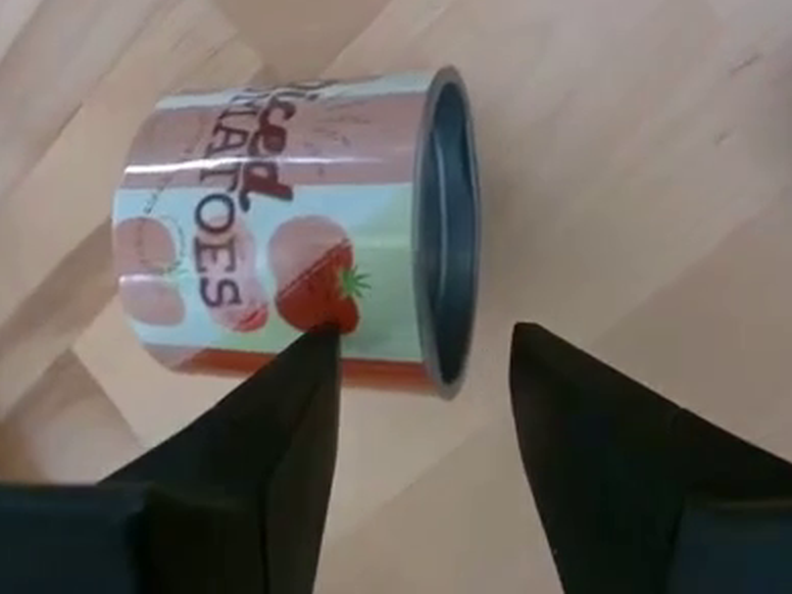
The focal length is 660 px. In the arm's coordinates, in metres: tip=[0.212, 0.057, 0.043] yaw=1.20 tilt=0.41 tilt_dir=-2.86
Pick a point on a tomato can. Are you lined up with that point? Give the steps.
Tomato can: pixel (294, 237)
Spot straight below the gripper: (422, 348)
Gap right in the picture ≈ -0.021 m
Gap up in the picture ≈ 0.019 m
Picture right, in the arm's axes = (cos(yaw), sin(yaw)) = (cos(1.20), sin(1.20)) = (0.362, 0.932)
Picture up, in the arm's axes = (-sin(yaw), cos(yaw)) = (-0.932, 0.362)
Move = gap right × picture right + gap up × picture up = -0.021 × (0.362, 0.932) + 0.019 × (-0.932, 0.362) = (-0.025, -0.013) m
Goal = tip + move = (0.212, 0.057) + (-0.025, -0.013) = (0.187, 0.044) m
Length of the move = √((-0.025)² + (-0.013)²) = 0.028 m
Lined up (within 0.02 m)? 0.028 ≥ 0.02, so no
